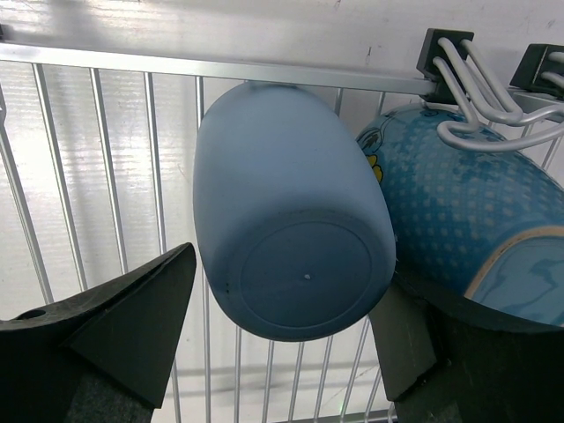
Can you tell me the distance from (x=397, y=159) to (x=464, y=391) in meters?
0.104

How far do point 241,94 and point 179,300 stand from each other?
0.088m

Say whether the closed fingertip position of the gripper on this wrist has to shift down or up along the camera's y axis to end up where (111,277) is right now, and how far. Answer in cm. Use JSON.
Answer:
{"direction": "down", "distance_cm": 3.3}

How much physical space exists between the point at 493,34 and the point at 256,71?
171mm

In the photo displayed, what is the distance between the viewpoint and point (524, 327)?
0.208 feet

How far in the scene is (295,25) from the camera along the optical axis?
0.663 feet

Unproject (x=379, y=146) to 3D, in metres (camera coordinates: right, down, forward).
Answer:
(0.043, -0.030, 0.165)

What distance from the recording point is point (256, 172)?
9.8cm

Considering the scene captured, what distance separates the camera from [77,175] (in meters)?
0.224

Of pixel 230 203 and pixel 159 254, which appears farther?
pixel 159 254

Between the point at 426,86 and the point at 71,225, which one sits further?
the point at 71,225

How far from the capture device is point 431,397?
7.8 centimetres

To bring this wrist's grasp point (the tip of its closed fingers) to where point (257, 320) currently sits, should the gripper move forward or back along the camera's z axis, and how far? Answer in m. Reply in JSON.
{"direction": "back", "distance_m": 0.046}

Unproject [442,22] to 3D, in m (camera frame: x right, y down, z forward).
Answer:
(0.095, -0.116, 0.212)

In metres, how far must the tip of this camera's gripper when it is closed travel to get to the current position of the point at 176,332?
0.050

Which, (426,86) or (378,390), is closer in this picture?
(426,86)

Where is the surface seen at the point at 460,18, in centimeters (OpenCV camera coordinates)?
(10.6, -11.8, 21.3)

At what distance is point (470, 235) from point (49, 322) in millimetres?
114

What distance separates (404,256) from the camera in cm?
13.5

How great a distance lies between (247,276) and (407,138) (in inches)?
4.00

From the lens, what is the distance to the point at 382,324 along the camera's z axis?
0.380ft

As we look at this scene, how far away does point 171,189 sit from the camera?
23.8cm

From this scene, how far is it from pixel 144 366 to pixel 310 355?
263 millimetres

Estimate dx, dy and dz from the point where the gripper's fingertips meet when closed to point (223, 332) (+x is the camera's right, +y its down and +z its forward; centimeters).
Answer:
(-5.3, 9.0, 15.6)

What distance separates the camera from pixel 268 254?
3.63 inches

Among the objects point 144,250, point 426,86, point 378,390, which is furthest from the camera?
point 378,390

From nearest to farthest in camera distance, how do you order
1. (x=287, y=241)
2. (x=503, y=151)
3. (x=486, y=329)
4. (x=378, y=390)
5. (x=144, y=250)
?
(x=486, y=329)
(x=287, y=241)
(x=503, y=151)
(x=144, y=250)
(x=378, y=390)
